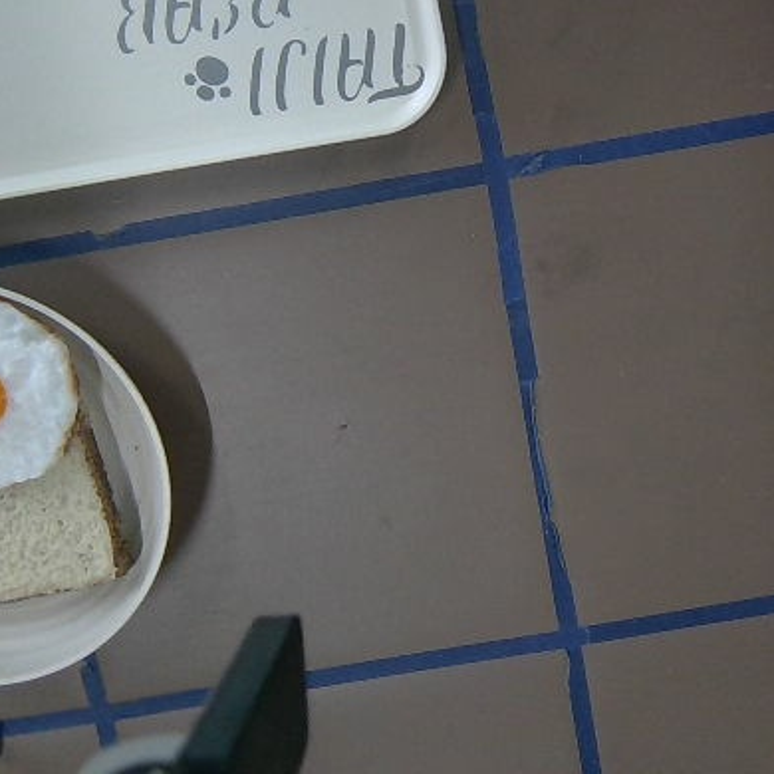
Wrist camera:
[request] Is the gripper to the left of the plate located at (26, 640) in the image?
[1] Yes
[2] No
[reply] 2
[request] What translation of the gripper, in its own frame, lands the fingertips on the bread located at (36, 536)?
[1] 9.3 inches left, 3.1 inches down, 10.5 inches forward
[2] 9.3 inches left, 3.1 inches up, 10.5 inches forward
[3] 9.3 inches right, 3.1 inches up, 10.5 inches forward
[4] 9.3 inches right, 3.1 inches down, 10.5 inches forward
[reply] 1
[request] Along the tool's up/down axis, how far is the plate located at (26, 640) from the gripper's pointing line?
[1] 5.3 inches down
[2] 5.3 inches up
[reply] 1
